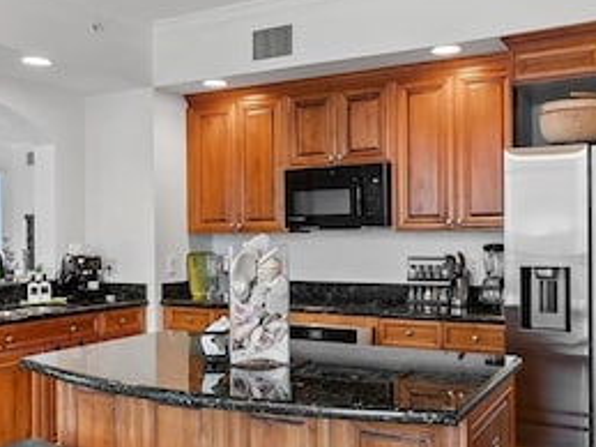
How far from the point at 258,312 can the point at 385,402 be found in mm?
623

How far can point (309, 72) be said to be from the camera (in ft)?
15.4

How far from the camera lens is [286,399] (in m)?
2.06

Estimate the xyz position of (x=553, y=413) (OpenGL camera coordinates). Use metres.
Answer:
(1.25, -0.93, -3.47)

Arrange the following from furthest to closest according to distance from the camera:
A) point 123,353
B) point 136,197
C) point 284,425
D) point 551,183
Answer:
point 136,197, point 551,183, point 123,353, point 284,425

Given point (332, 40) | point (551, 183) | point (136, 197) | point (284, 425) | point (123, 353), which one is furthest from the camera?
point (136, 197)

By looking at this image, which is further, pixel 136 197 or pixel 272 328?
pixel 136 197

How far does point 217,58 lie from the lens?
4.84 meters

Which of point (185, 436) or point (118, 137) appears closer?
point (185, 436)

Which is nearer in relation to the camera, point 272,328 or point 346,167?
point 272,328

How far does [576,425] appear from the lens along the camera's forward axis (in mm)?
3411

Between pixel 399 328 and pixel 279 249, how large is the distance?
199 centimetres

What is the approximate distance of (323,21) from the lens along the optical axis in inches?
174

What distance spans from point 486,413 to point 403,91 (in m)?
2.75

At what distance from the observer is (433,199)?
4.46 metres

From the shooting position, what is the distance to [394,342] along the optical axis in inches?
168

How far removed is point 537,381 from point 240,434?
1808 mm

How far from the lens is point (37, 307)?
15.5ft

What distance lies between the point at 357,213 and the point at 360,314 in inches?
26.7

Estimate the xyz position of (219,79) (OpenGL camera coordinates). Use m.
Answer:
(-0.52, 0.97, -4.88)

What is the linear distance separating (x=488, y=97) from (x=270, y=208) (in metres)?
1.66

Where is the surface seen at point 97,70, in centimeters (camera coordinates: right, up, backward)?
(-130, 100, -474)

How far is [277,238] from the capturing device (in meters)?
5.34
